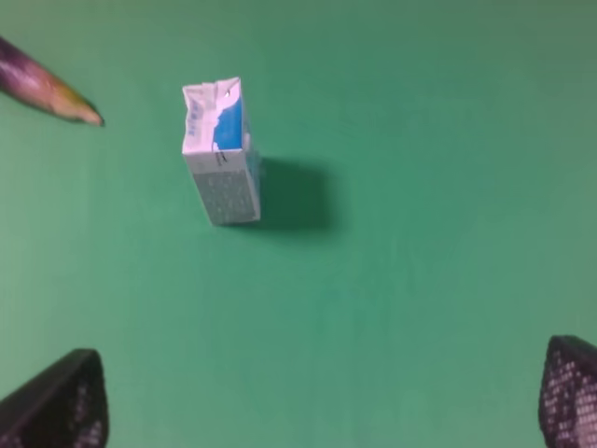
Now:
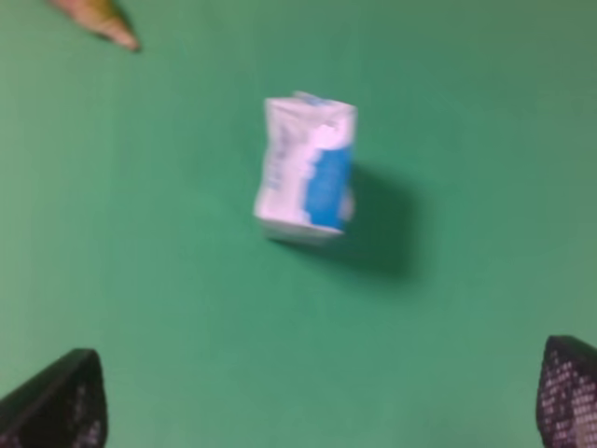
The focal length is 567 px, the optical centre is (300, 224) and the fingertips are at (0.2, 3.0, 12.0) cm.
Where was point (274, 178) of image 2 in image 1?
[190, 129]
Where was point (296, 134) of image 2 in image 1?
[203, 104]
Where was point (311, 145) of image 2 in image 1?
[216, 109]
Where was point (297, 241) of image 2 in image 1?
[238, 222]
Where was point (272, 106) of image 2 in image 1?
[183, 91]
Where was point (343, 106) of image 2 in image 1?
[234, 80]
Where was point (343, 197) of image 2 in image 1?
[244, 132]
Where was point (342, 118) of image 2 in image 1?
[236, 85]
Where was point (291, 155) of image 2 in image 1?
[202, 116]
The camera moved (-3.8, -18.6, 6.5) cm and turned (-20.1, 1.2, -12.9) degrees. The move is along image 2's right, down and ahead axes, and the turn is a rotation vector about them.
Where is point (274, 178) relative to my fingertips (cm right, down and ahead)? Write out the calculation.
Match in image 1: (190, 129)
Lens distortion: small
With the camera's turn undone = (190, 129) rotated by (20.1, -1.2, 12.9) degrees = (213, -126)
Shift in y = -126 - 178 = -304 px
Pixels from centre = -126 - 224 = -350 px
Depth = (focal length · move down - pixels from centre · move ahead) / shift = (567 · (-18.6) - (-350) · 6.5) / (-304) = (-10546.2 - (-2275)) / (-304) = -8271.2 / (-304) = 27.2 cm
Right of the camera = (x - centre x) · depth / focal length = (274 - 300) · 27.2 / 567 = -1.2 cm
Down from the camera = (y - centre y) · depth / focal length = (178 - 224) · 27.2 / 567 = -2.2 cm
From the fingertips = (right, down, depth) - fingertips = (-1.2, -2.2, 27.2) - (0.2, 3.0, 12.0) = (-1.4, -5.2, 15.2) cm
Is that point where the fingertips would close? no
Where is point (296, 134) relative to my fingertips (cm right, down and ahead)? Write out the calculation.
Match in image 1: (203, 104)
Lens distortion: small
With the camera's turn undone = (203, 104) rotated by (20.1, -1.2, 12.9) degrees = (233, -155)
Shift in y = -155 - 134 = -289 px
Pixels from centre = -155 - 224 = -379 px
Depth = (focal length · move down - pixels from centre · move ahead) / shift = (567 · (-18.6) - (-379) · 6.5) / (-289) = (-10546.2 - (-2463.5)) / (-289) = -8082.7 / (-289) = 28.0 cm
Right of the camera = (x - centre x) · depth / focal length = (296 - 300) · 28.0 / 567 = -0.2 cm
Down from the camera = (y - centre y) · depth / focal length = (134 - 224) · 28.0 / 567 = -4.4 cm
From the fingertips = (right, down, depth) - fingertips = (-0.2, -4.4, 28.0) - (0.2, 3.0, 12.0) = (-0.4, -7.4, 16.0) cm
Is that point where the fingertips would close? no
